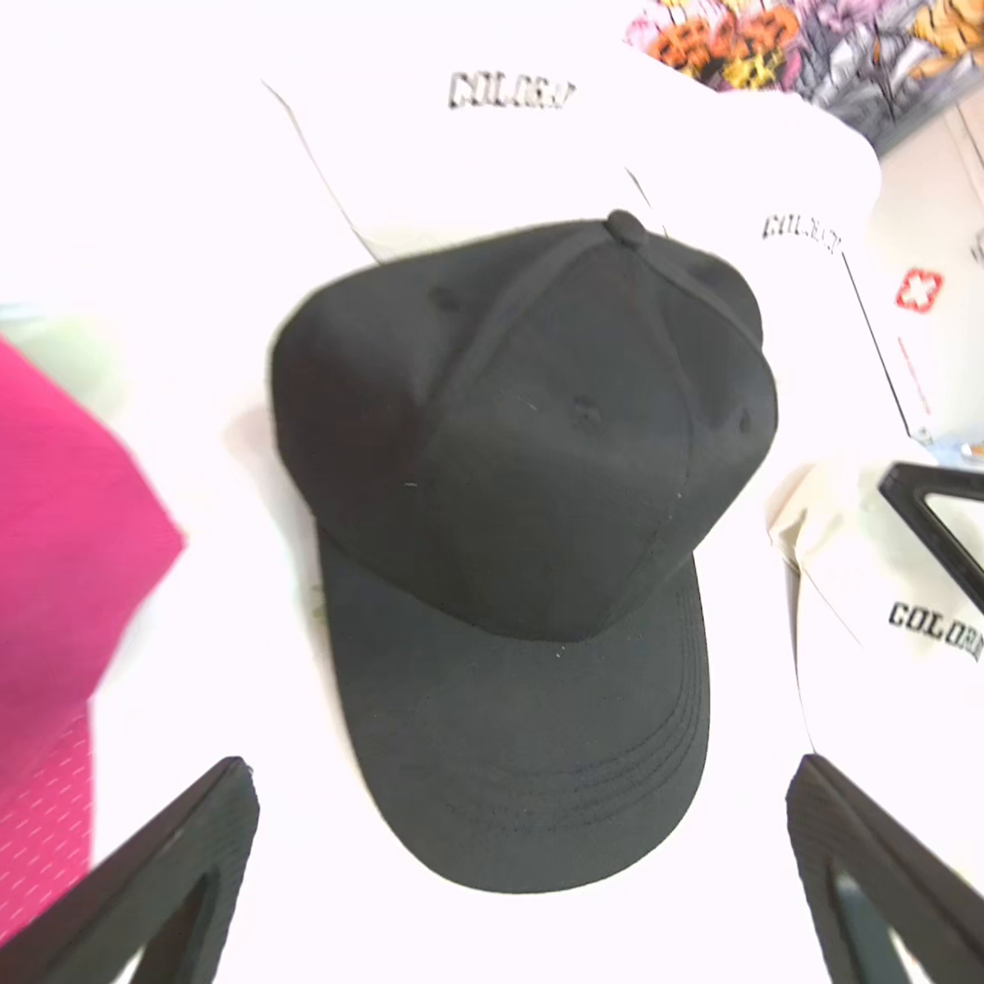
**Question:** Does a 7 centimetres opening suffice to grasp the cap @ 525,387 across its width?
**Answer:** no

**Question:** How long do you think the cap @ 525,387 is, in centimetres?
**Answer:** 22.0 centimetres

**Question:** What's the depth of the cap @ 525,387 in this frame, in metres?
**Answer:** 0.156 metres

